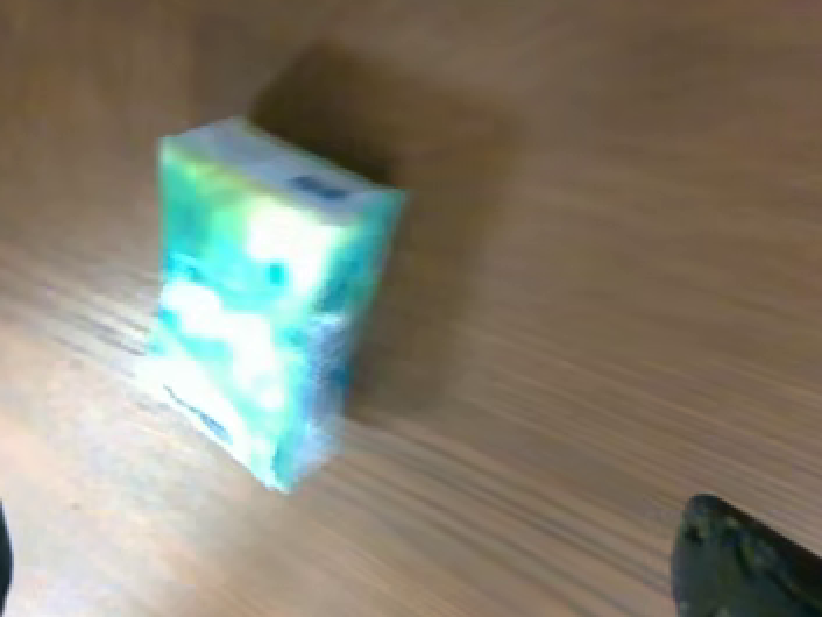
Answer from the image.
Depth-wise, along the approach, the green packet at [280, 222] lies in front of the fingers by 7 centimeters.
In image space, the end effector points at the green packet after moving up.
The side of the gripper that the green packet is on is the left.
